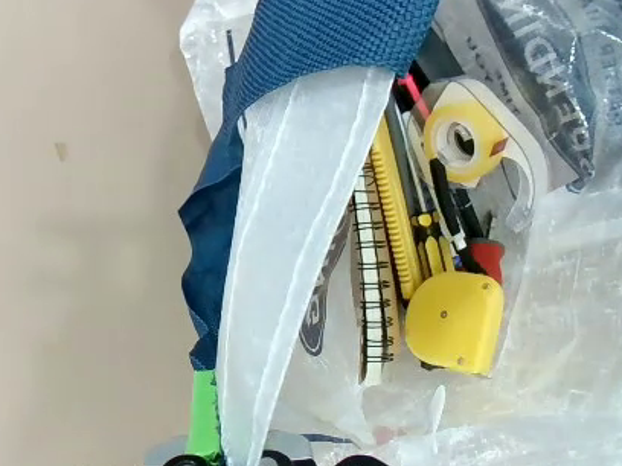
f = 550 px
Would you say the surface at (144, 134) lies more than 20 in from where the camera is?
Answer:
no
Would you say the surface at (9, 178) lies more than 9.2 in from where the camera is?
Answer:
yes
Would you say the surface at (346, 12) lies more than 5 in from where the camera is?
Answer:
no
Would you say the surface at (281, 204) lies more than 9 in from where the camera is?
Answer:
no
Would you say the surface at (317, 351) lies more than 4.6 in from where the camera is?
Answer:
yes
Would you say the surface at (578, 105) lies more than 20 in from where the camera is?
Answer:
no
